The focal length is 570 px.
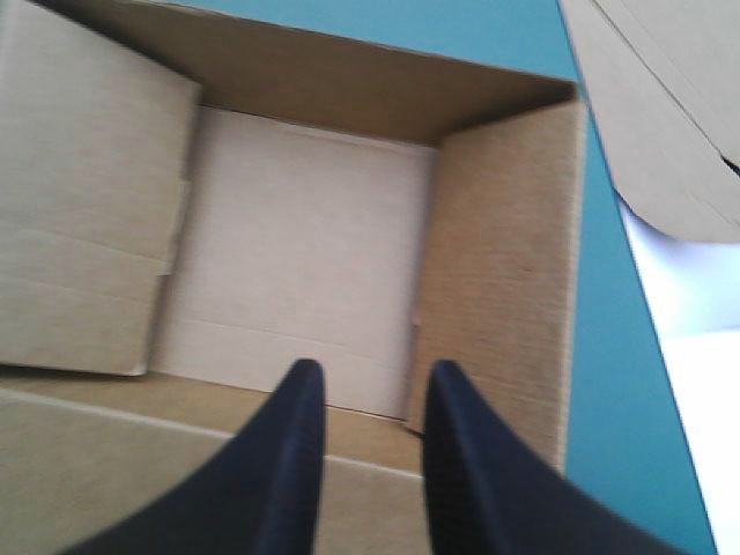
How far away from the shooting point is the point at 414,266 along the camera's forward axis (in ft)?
1.255

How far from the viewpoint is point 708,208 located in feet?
1.775

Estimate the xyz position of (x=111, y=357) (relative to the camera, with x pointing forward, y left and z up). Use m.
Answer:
(0.319, 0.142, -0.059)

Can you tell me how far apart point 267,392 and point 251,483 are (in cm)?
29.8

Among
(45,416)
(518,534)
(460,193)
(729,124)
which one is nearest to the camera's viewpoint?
(518,534)

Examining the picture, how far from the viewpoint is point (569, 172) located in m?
0.278

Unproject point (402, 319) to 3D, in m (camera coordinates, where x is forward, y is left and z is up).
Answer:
(0.375, -0.023, -0.045)

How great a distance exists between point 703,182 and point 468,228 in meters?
0.339

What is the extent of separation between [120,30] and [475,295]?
237mm

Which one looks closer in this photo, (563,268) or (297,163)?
(563,268)

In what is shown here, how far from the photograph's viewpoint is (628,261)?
388 mm

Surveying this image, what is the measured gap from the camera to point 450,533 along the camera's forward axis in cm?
9.2

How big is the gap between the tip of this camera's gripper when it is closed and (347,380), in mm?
249

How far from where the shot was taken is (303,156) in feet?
1.293

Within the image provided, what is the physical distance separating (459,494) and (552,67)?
388mm

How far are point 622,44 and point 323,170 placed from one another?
0.325 meters

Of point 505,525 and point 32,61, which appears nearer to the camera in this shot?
point 505,525

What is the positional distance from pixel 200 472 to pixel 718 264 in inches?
20.34

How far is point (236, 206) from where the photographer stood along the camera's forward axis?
1.264 ft

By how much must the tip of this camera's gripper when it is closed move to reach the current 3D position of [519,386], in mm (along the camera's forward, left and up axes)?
(150, -70, -32)

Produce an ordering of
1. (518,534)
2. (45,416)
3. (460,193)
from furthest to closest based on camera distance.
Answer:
(460,193)
(45,416)
(518,534)

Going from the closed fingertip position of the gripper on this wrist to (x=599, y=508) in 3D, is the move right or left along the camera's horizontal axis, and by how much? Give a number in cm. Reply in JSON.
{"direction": "right", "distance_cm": 2.7}

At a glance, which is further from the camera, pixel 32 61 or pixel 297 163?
pixel 297 163

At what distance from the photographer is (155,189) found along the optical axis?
33.3 cm

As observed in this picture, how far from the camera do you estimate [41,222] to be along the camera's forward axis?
0.935 feet

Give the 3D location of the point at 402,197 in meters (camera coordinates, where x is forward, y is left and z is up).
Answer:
(0.392, -0.024, 0.037)

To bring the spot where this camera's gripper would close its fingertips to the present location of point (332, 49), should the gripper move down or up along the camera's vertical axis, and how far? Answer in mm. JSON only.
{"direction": "up", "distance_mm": 133}
